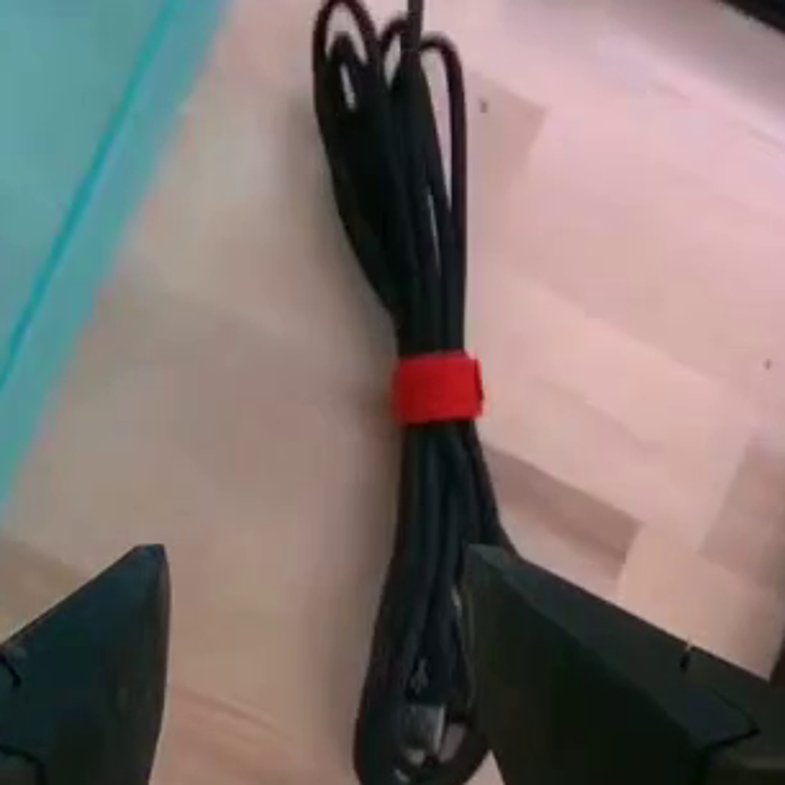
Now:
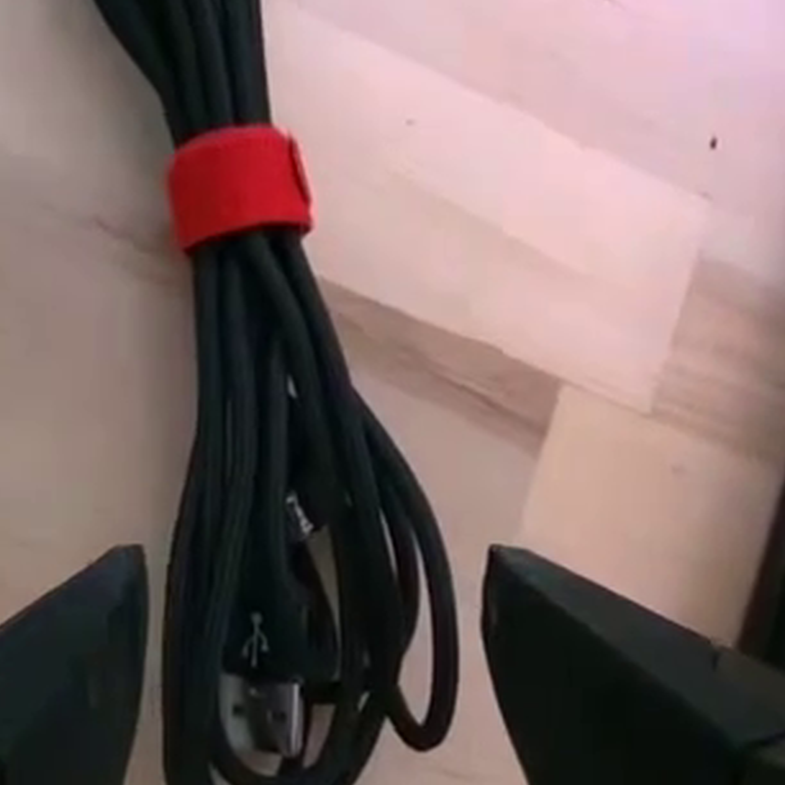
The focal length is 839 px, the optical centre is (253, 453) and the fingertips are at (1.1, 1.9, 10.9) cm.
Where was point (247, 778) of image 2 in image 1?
[404, 764]
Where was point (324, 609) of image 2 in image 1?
[463, 661]
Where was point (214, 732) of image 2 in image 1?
[392, 735]
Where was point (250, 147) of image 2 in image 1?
[448, 366]
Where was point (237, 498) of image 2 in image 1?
[424, 593]
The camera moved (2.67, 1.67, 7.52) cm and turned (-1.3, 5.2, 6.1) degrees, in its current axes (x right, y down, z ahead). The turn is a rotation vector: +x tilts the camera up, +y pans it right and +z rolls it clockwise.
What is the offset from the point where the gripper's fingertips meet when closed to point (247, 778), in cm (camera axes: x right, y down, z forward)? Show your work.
In image 1: (404, 764)
Lens distortion: small
Without the rotation = (404, 764) rotated by (1.3, -5.2, -6.1) degrees = (356, 725)
Parallax in x = 356 - 247 = 109 px
Pixels from centre = 356 - 253 = 103 px
Depth = (focal length × move right - pixels from centre × move ahead) / parallax = (839 × 2.67 - 103 × 7.52) / 109 = (2240.13 - 774.56) / 109 = 1465.57 / 109 = 13.4 cm
Right of the camera = (x - centre x) × depth / focal length = (247 - 253) × 13.4 / 839 = -0.1 cm
Down from the camera = (y - centre y) × depth / focal length = (778 - 453) × 13.4 / 839 = 5.2 cm
From the fingertips = (right, down, depth) - fingertips = (-0.1, 5.2, 13.4) - (1.1, 1.9, 10.9) = (-1.2, 3.3, 2.5) cm
Between the fingers? no
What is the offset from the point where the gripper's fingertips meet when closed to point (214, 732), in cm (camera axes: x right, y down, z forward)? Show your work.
In image 1: (392, 735)
Lens distortion: small
Without the rotation = (392, 735) rotated by (1.3, -5.2, -6.1) degrees = (342, 699)
Parallax in x = 342 - 214 = 128 px
Pixels from centre = 342 - 253 = 89 px
Depth = (focal length × move right - pixels from centre × move ahead) / parallax = (839 × 2.67 - 89 × 7.52) / 128 = (2240.13 - 669.28) / 128 = 1570.85 / 128 = 12.3 cm
Right of the camera = (x - centre x) × depth / focal length = (214 - 253) × 12.3 / 839 = -0.6 cm
Down from the camera = (y - centre y) × depth / focal length = (732 - 453) × 12.3 / 839 = 4.1 cm
From the fingertips = (right, down, depth) - fingertips = (-0.6, 4.1, 12.3) - (1.1, 1.9, 10.9) = (-1.7, 2.2, 1.4) cm
Between the fingers? no
